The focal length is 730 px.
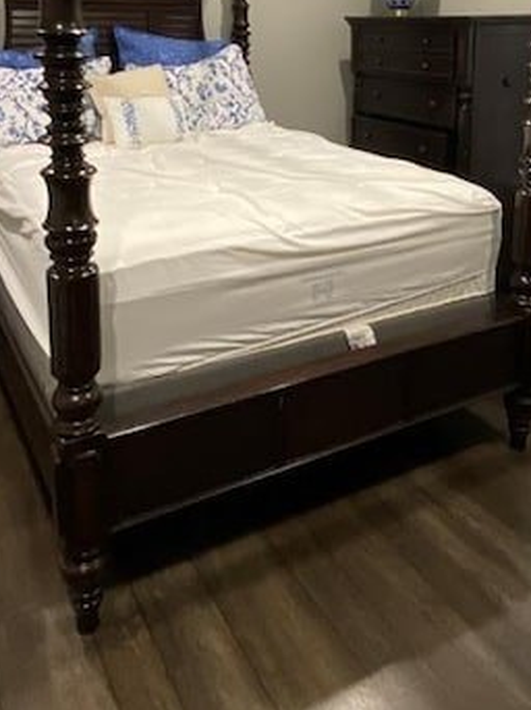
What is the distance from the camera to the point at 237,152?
3.10 metres

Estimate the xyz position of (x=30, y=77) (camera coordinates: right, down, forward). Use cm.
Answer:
(-107, -126, 312)

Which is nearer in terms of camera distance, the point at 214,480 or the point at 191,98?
the point at 214,480

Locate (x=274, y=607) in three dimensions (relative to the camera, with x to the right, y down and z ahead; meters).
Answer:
(0.03, 0.60, 2.10)

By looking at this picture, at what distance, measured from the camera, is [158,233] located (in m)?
1.94

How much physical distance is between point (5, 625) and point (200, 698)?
536 mm

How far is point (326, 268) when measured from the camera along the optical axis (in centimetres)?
212

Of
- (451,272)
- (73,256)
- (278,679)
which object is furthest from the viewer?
(451,272)

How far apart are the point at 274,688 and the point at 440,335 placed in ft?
3.40

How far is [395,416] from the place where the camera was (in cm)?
233

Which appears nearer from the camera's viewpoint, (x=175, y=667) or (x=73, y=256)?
(x=73, y=256)

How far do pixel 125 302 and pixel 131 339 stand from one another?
106mm

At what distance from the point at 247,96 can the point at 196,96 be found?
29 centimetres

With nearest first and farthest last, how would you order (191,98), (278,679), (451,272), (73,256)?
(73,256) → (278,679) → (451,272) → (191,98)

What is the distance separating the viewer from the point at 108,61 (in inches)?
136

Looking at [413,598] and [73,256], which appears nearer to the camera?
[73,256]

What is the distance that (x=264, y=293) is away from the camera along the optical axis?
205cm

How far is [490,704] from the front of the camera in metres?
1.86

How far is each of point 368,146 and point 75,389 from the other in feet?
9.67

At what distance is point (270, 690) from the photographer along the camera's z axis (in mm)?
1904

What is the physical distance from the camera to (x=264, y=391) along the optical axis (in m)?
2.03

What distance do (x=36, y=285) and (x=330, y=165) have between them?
1.25m

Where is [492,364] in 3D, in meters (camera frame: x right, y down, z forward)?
(0.75, 0.00, 2.47)
